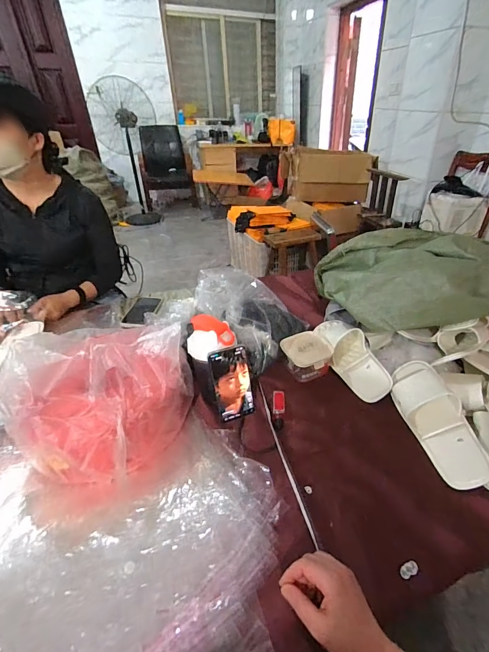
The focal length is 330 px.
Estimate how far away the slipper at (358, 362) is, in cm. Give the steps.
Opposite edges: (328, 321), (379, 400)
Real span parallel to the image plane ~ 24.0 cm
Span in pixels = sqrt((379 - 328)**2 + (400 - 321)**2) = 94 px
Depth = focal length * real span / span in pixels = 330 * 24.0 / 94 = 84.3 cm
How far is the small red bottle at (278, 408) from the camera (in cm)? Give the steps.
Opposite edges: (278, 390), (278, 430)
Real span parallel to the image plane ~ 8.5 cm
Span in pixels = 430 - 390 = 40 px
Depth = focal length * real span / span in pixels = 330 * 8.5 / 40 = 70.1 cm
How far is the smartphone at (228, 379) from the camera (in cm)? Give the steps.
Opposite edges: (224, 348), (237, 419)
Real span parallel to the image plane ~ 14.6 cm
Span in pixels = sqrt((237 - 224)**2 + (419 - 348)**2) = 72 px
Depth = focal length * real span / span in pixels = 330 * 14.6 / 72 = 66.9 cm
